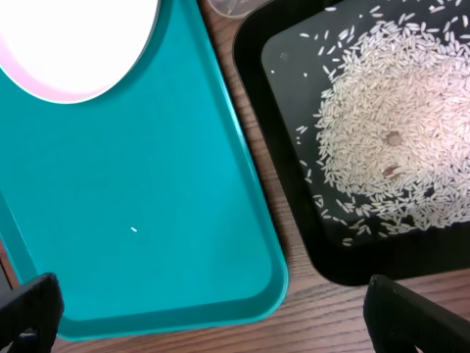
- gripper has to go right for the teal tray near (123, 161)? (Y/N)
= N
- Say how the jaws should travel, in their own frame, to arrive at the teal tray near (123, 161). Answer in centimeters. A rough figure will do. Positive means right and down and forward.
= [-8, 4, 20]
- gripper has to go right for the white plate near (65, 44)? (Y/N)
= N
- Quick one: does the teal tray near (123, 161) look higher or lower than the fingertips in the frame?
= higher
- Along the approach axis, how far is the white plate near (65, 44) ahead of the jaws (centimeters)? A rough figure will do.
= 23
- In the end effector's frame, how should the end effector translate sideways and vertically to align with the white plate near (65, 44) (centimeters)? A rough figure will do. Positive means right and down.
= [-13, -6]
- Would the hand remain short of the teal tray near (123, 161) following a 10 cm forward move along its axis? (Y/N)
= Y
